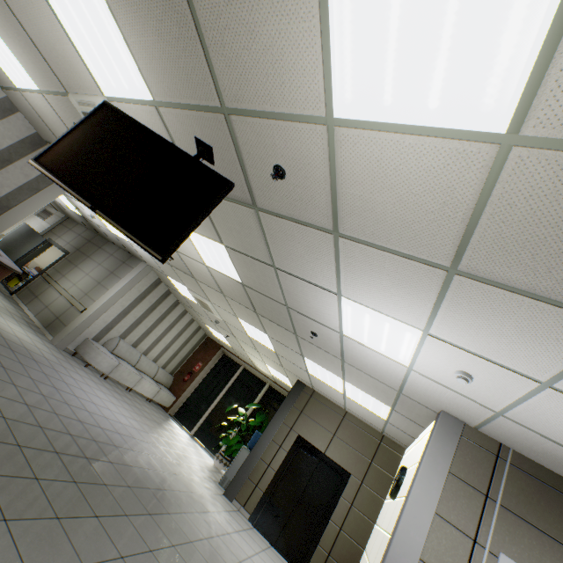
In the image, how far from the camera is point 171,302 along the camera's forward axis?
10484mm

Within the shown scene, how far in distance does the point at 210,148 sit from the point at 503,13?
2336 mm

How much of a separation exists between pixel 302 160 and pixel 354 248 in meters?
0.92

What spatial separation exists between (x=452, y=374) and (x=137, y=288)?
8.91 m

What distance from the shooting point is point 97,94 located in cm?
337

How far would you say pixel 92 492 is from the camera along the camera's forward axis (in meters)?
3.20

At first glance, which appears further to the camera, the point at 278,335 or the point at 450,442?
the point at 278,335

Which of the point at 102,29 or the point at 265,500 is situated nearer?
the point at 102,29

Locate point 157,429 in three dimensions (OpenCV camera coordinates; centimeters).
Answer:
(-340, 405, 768)

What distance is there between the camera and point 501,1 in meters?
1.09

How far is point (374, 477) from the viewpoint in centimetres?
649

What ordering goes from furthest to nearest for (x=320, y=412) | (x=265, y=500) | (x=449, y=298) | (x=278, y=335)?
(x=320, y=412) > (x=265, y=500) > (x=278, y=335) > (x=449, y=298)

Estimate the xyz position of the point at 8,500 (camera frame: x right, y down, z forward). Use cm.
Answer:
(-223, 179, 230)

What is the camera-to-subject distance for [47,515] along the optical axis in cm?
245

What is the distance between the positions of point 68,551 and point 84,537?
285 mm

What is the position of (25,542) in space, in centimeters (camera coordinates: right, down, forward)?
(-190, 193, 209)

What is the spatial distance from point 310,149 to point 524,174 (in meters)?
1.31

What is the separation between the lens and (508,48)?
3.84ft

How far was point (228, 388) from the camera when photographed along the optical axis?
1142 centimetres

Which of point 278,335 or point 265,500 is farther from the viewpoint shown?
point 265,500

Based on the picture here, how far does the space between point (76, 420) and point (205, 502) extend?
2.90 meters

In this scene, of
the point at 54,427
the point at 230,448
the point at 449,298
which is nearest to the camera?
the point at 449,298

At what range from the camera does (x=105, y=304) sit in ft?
27.6
